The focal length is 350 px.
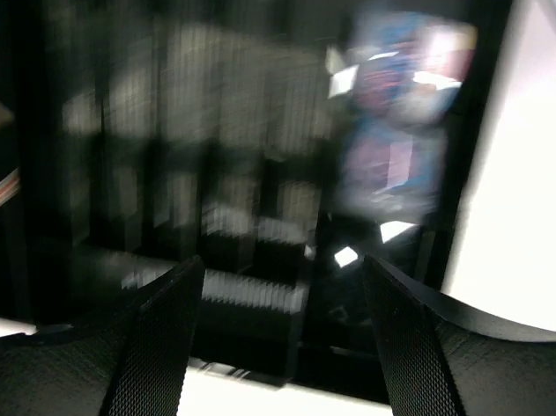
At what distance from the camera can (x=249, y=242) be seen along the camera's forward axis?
271 millimetres

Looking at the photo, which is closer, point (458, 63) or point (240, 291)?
point (458, 63)

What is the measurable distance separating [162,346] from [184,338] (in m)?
0.023

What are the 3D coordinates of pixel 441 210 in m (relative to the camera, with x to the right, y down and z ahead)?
(0.115, 0.002, 0.240)

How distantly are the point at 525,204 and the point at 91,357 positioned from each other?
27.7cm

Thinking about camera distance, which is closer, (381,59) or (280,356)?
(381,59)

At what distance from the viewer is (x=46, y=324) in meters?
0.281

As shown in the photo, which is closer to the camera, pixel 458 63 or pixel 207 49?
pixel 458 63

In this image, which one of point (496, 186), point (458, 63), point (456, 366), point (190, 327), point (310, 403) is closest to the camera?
point (456, 366)

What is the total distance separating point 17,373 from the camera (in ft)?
0.161

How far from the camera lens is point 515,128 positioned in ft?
0.760

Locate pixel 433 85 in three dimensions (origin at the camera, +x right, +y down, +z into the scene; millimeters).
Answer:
(82, -64, 180)

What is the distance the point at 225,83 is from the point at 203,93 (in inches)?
0.72

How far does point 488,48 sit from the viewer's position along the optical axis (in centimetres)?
21.1

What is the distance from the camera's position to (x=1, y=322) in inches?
11.08

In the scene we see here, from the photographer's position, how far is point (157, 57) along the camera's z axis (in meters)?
0.252

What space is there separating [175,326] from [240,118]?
17.5cm

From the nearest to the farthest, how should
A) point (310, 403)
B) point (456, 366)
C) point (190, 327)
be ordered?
point (456, 366)
point (190, 327)
point (310, 403)

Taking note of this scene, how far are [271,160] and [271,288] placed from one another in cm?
9.8

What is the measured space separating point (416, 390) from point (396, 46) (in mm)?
162

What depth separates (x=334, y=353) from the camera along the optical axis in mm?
273

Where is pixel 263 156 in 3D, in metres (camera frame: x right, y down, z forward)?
(-0.010, -0.038, 0.255)

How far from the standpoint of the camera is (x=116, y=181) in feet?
0.909
